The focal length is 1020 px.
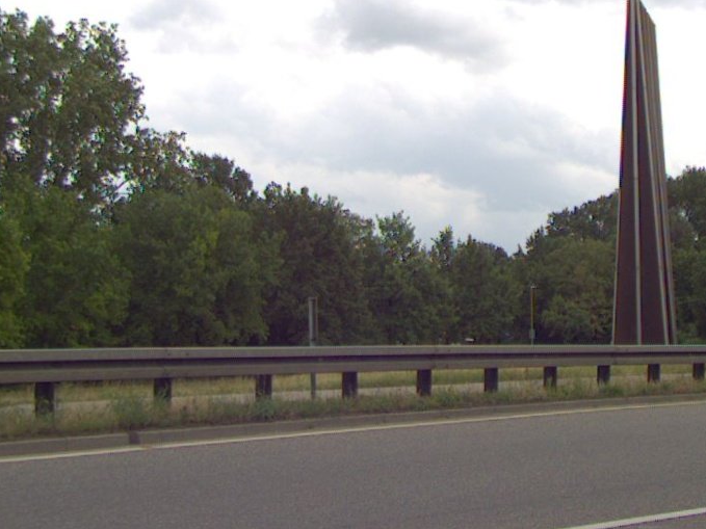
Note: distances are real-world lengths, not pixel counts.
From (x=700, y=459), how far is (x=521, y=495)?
2.90m

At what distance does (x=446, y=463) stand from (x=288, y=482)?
67.2 inches

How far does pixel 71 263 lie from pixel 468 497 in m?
56.3

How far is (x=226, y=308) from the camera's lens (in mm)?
69194

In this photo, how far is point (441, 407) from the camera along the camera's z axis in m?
12.6

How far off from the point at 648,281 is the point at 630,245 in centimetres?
134

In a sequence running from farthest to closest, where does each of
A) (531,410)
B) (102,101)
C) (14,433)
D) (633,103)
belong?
(102,101), (633,103), (531,410), (14,433)

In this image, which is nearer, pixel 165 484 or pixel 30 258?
pixel 165 484

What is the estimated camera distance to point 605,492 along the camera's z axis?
7521mm

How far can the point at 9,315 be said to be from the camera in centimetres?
5219

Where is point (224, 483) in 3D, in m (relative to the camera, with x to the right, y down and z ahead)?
(-0.94, 1.54, 7.46)

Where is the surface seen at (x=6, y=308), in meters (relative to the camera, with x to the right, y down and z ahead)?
(-19.28, 2.40, 57.31)

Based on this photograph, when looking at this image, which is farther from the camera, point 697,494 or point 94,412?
point 94,412

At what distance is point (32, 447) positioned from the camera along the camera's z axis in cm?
867

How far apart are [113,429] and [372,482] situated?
3.16 metres

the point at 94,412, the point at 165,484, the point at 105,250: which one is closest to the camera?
the point at 165,484

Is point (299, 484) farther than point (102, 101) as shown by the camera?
No

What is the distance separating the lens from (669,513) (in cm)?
684

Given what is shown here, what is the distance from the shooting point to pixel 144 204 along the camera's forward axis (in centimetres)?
7030

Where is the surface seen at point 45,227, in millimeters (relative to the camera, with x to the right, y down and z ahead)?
(-17711, -2005, 59508)

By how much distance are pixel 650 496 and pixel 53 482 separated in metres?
4.30

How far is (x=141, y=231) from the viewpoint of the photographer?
6958 centimetres

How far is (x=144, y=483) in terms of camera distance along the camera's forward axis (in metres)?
7.29
